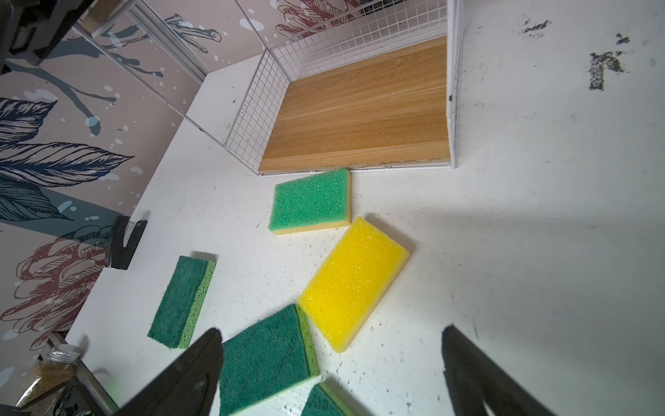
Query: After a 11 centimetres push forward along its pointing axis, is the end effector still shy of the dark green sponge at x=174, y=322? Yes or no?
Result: yes
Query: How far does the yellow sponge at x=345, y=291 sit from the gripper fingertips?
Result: 15.1 centimetres
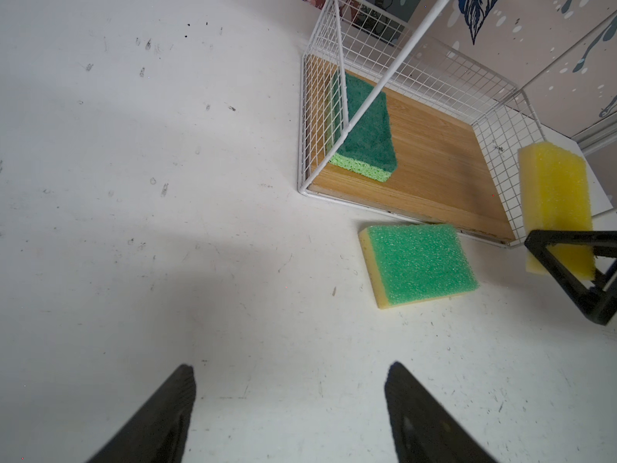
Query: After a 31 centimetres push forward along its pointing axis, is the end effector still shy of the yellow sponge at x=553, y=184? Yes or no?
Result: no
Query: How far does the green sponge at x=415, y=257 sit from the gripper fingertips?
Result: 19.7 centimetres
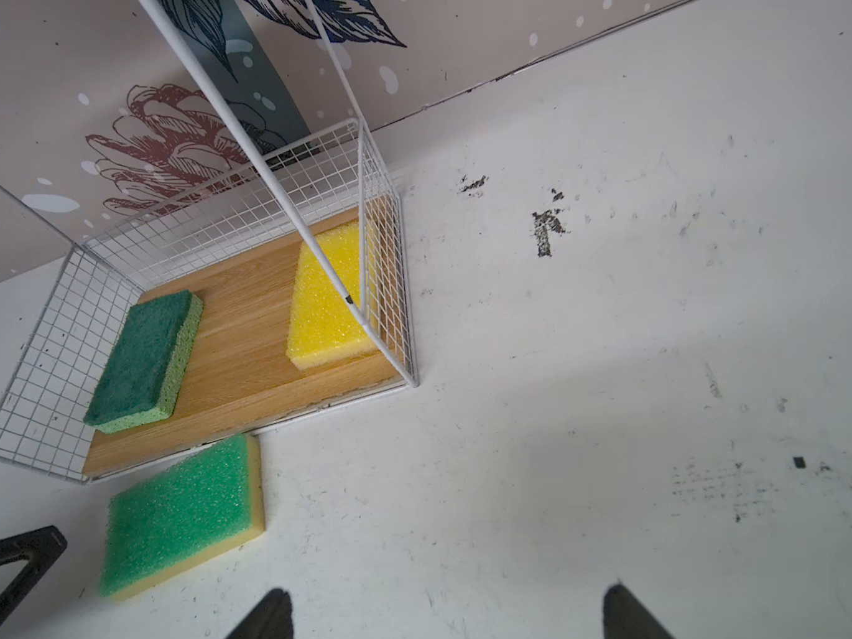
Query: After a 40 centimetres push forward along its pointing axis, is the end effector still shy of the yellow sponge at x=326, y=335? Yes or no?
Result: no
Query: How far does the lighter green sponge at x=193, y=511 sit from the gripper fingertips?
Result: 26.4 centimetres
